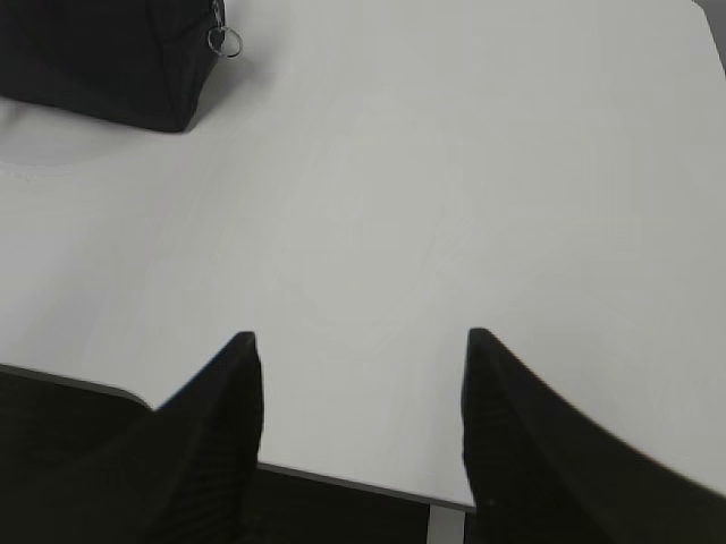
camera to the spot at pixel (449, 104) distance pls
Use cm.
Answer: 51 centimeters or so.
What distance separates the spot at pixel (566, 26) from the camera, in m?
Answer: The depth is 0.58 meters.
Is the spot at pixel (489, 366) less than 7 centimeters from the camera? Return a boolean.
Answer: false
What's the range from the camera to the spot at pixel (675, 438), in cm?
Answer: Somewhere near 35 centimeters.
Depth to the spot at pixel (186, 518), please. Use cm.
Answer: 7 centimeters, roughly.
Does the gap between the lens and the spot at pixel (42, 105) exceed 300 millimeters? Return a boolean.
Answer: true
